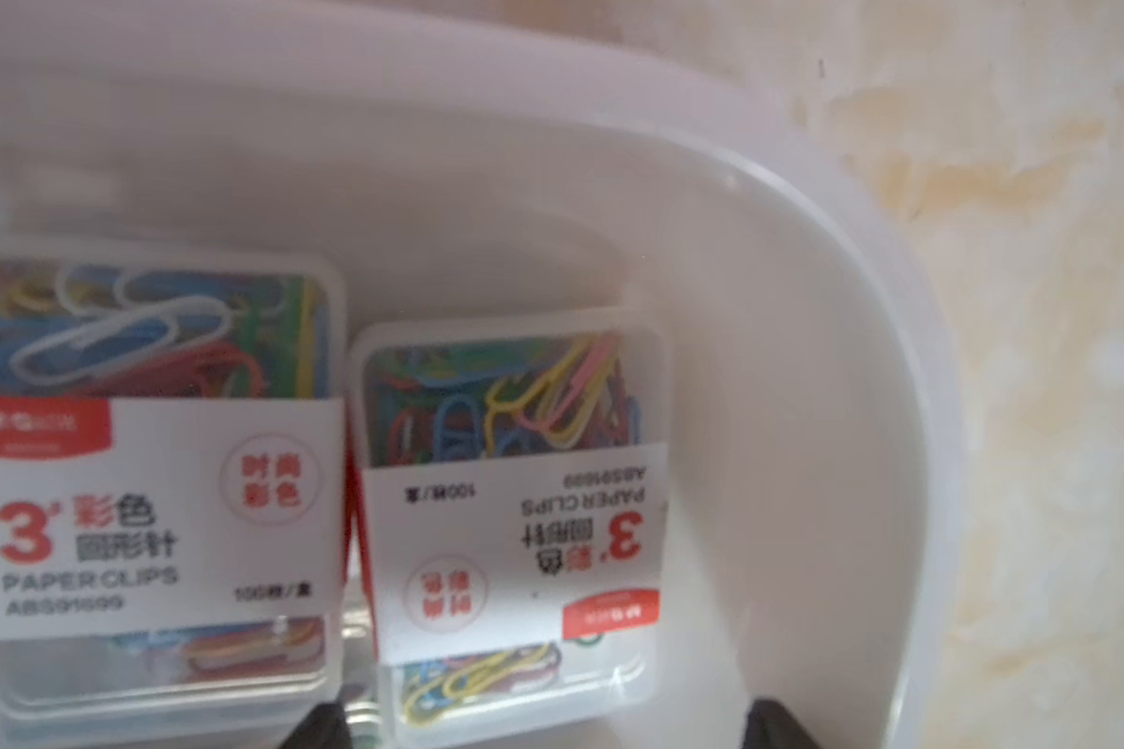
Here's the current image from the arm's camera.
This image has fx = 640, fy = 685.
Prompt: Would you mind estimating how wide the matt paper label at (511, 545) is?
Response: 3.1 cm

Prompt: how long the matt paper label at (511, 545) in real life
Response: 4.8 cm

